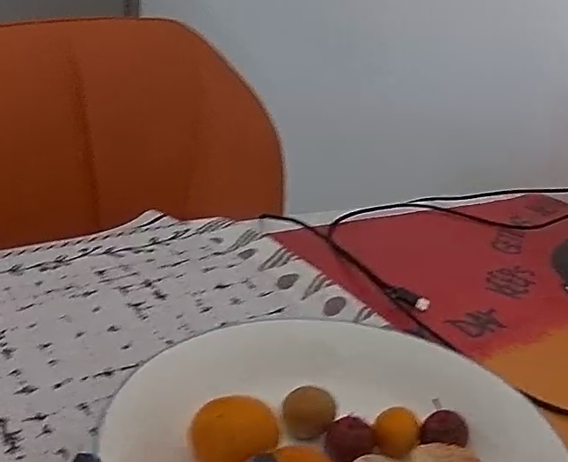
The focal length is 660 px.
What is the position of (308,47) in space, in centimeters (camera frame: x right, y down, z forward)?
(5.2, -34.5, 120.4)

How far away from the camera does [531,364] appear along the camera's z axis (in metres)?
0.417

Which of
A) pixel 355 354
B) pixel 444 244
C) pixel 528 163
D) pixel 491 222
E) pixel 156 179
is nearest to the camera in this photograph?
pixel 355 354

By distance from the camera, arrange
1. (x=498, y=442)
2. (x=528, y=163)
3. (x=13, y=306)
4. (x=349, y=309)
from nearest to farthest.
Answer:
(x=498, y=442), (x=13, y=306), (x=349, y=309), (x=528, y=163)

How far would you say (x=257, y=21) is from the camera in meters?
1.311

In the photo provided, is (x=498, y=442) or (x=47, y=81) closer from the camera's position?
(x=498, y=442)

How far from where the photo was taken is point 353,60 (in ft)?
3.684

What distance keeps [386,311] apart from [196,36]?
530 mm

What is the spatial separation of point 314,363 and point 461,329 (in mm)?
164

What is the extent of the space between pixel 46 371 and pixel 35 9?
1.437 metres

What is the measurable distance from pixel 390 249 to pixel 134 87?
404 millimetres

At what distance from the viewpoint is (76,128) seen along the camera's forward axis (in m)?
0.747

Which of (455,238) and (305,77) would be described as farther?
(305,77)

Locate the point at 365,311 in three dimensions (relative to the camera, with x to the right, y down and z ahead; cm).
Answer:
(5.3, 5.0, 41.6)

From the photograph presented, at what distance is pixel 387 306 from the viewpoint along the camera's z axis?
46.1 centimetres

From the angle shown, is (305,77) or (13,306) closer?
(13,306)

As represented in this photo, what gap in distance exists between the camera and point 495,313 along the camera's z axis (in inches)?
19.01

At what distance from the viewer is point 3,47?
0.675m

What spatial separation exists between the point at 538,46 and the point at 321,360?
679 millimetres

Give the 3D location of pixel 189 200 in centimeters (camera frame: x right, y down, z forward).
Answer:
(-12.0, -4.0, 83.3)

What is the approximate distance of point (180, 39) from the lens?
82.9cm

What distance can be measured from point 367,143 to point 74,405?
0.893 meters

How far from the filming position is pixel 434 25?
966 mm
